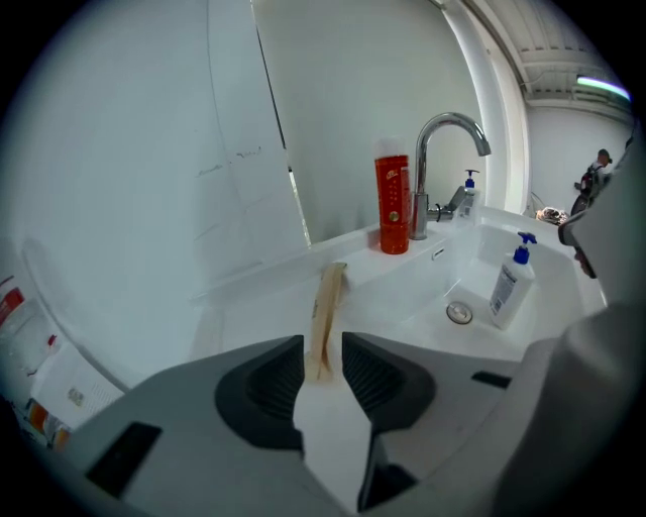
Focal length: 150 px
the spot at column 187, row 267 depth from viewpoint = 227 millimetres.
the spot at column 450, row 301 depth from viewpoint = 307 millimetres.
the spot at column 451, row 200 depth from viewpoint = 260 millimetres.
